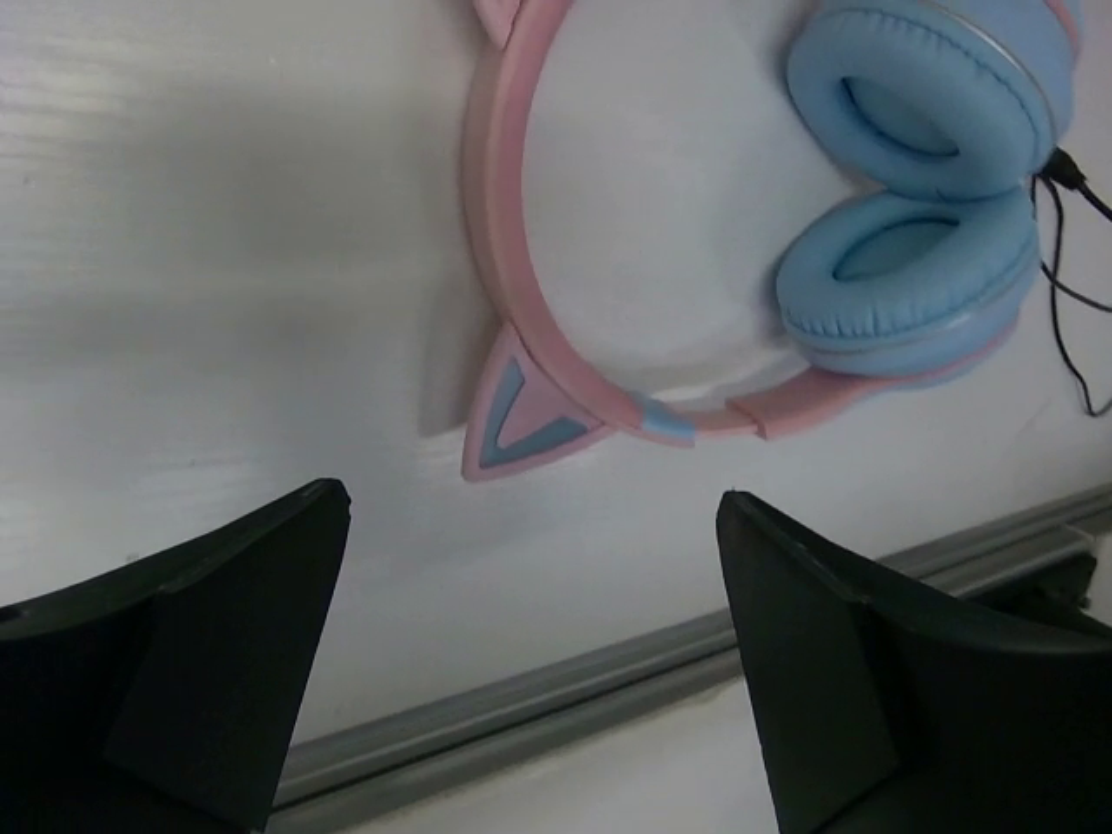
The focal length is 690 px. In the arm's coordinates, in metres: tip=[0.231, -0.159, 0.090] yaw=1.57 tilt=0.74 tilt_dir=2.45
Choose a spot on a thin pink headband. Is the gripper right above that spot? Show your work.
Thin pink headband: pixel (546, 407)
Spot straight below the gripper: (409, 402)
Offset right in the picture ~ 0.038 m
Offset up in the picture ~ -0.002 m
Picture right, in the arm's axes = (cos(yaw), sin(yaw)) = (cos(1.57), sin(1.57)) = (0.001, 1.000)
Picture up, in the arm's axes = (-sin(yaw), cos(yaw)) = (-1.000, 0.001)
Move = offset right * picture right + offset up * picture up = 0.038 * (0.001, 1.000) + (-0.002) * (-1.000, 0.001) = (0.002, 0.038) m
New position = tip + move = (0.231, -0.159) + (0.002, 0.038) = (0.233, -0.121) m
Length of the move = sqrt(0.002**2 + 0.038**2) = 0.038 m
Lined up (within 0.02 m)? 0.038 >= 0.02, so no
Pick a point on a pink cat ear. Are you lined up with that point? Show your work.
Pink cat ear: pixel (499, 26)
Spot straight below the gripper: (409, 402)
Offset right in the picture ~ 0.023 m
Offset up in the picture ~ 0.103 m
Picture right, in the arm's axes = (cos(yaw), sin(yaw)) = (cos(1.57), sin(1.57)) = (0.001, 1.000)
Picture up, in the arm's axes = (-sin(yaw), cos(yaw)) = (-1.000, 0.001)
Move = offset right * picture right + offset up * picture up = 0.023 * (0.001, 1.000) + 0.103 * (-1.000, 0.001) = (-0.103, 0.023) m
New position = tip + move = (0.231, -0.159) + (-0.103, 0.023) = (0.128, -0.136) m
Length of the move = sqrt((-0.103)**2 + 0.023**2) = 0.106 m
Lined up (within 0.02 m)? 0.106 >= 0.02, so no
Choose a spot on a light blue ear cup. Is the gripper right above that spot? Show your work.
Light blue ear cup: pixel (944, 96)
Spot straight below the gripper: (409, 402)
Offset right in the picture ~ 0.146 m
Offset up in the picture ~ 0.090 m
Picture right, in the arm's axes = (cos(yaw), sin(yaw)) = (cos(1.57), sin(1.57)) = (0.001, 1.000)
Picture up, in the arm's axes = (-sin(yaw), cos(yaw)) = (-1.000, 0.001)
Move = offset right * picture right + offset up * picture up = 0.146 * (0.001, 1.000) + 0.090 * (-1.000, 0.001) = (-0.090, 0.146) m
New position = tip + move = (0.231, -0.159) + (-0.090, 0.146) = (0.141, -0.013) m
Length of the move = sqrt((-0.090)**2 + 0.146**2) = 0.172 m
Lined up (within 0.02 m)? 0.172 >= 0.02, so no
